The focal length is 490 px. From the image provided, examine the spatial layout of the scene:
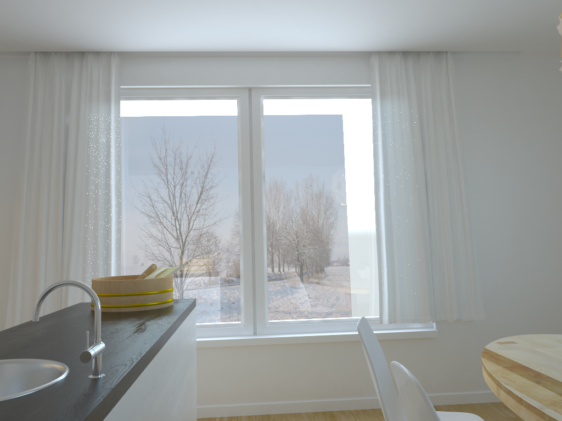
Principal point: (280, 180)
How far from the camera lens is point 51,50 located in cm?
363

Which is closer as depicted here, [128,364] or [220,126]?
[128,364]

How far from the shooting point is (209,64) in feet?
12.5

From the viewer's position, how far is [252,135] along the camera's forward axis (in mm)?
3830

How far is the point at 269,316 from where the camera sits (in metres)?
3.69

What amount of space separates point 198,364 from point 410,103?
2552 mm

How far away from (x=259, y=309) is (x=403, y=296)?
1069mm

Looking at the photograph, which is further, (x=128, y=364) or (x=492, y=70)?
(x=492, y=70)

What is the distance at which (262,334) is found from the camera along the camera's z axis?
364 centimetres

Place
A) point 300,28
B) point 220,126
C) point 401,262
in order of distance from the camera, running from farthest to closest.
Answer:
point 220,126
point 401,262
point 300,28

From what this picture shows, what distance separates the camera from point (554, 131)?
3.94 meters

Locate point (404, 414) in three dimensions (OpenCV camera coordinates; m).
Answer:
(0.54, 1.02, 2.12)

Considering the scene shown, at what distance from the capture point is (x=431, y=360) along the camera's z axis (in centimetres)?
364

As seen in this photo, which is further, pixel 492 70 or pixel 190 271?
pixel 492 70

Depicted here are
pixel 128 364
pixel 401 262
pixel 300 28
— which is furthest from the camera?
pixel 401 262

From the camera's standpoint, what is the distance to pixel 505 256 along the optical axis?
3783 mm

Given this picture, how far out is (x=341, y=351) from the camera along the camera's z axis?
361 cm

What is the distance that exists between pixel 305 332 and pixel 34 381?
8.69 feet

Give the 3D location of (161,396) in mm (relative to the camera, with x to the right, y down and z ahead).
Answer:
(-376, 680, 1523)

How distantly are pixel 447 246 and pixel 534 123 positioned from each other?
1282mm

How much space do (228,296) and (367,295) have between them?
3.53 feet

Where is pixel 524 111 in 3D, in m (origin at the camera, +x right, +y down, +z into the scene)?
(1.98, -0.56, 3.95)

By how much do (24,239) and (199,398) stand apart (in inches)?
67.1
